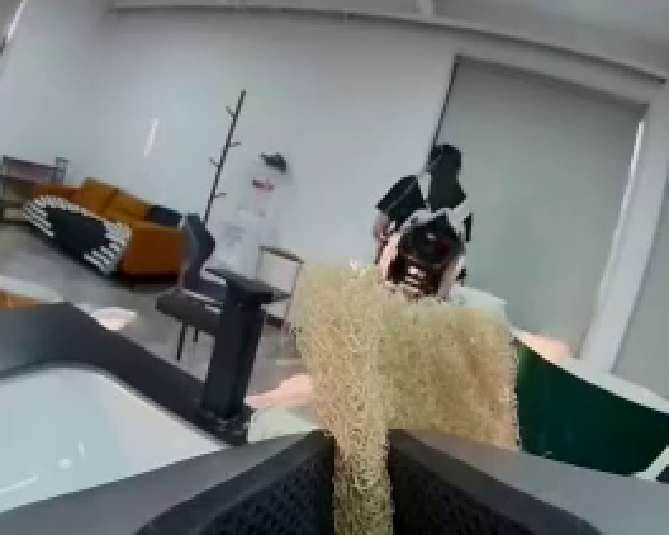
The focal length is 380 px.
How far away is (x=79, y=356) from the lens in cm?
50.3

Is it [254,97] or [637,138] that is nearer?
[637,138]

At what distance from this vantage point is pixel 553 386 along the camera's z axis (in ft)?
6.51

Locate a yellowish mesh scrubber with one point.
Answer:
[399, 356]

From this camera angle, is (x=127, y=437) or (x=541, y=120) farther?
(x=541, y=120)

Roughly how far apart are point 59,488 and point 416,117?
2.99m

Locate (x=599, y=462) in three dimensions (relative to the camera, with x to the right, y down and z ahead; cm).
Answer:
(158.8, 121.1, 192.0)

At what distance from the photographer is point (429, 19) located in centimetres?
255.6

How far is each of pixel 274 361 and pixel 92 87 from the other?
150.72 inches

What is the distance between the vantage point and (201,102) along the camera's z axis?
10.839 feet

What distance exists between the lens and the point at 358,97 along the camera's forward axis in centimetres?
291.3

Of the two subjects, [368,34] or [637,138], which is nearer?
[637,138]

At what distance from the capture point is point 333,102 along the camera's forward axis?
9.728ft

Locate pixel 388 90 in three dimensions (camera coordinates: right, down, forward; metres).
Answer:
(0.429, -1.413, 2.849)

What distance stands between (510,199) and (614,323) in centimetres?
121.9

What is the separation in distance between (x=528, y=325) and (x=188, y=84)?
12.076 ft

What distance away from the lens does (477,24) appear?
7.970ft

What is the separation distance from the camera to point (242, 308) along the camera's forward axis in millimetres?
447
